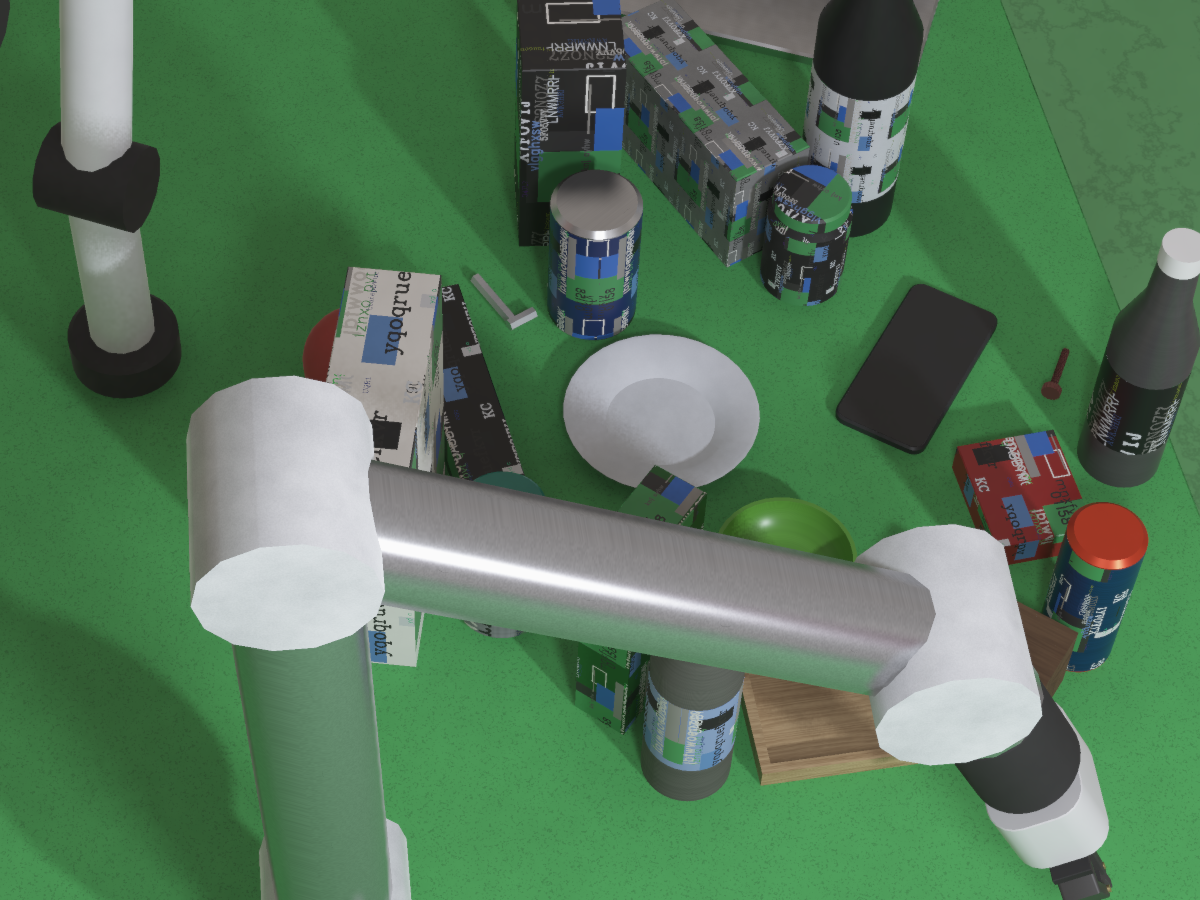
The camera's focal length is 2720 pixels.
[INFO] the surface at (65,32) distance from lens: 1.74 metres
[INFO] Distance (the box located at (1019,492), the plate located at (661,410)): 0.26 metres
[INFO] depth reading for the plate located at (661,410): 1.97 metres
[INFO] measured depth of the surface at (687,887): 1.75 metres
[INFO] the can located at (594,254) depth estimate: 1.92 metres
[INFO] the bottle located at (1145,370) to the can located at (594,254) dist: 0.39 metres
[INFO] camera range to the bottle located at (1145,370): 1.84 metres
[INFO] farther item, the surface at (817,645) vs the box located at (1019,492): the box located at (1019,492)
